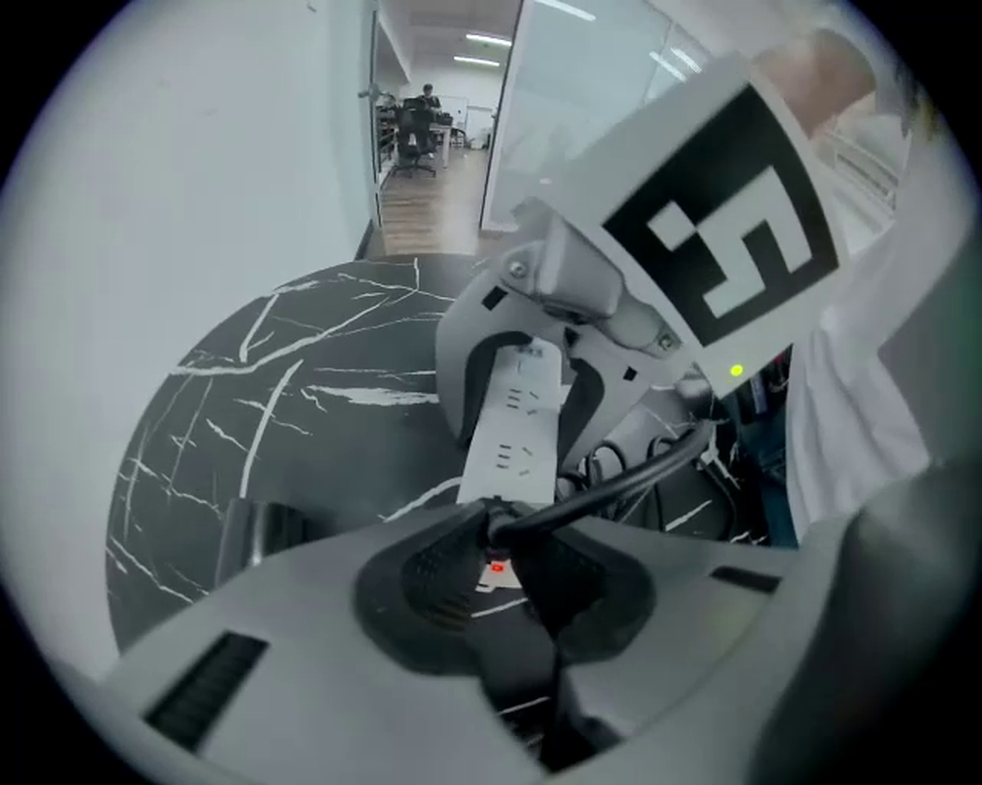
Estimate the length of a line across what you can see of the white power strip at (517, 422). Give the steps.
Real span ~ 5.2 cm
Edges: (480, 418), (557, 428)
Span in the image = sqrt((557 - 480)**2 + (428 - 418)**2) = 78 px
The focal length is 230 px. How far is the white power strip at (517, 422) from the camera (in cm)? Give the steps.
Depth = focal length * real span / span in the image = 230 * 5.2 / 78 = 15.3 cm
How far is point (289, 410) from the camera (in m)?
0.15
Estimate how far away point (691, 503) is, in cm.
17.5
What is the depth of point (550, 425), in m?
0.15
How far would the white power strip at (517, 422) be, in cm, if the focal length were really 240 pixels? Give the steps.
Depth = focal length * real span / span in the image = 240 * 5.2 / 78 = 16.0 cm
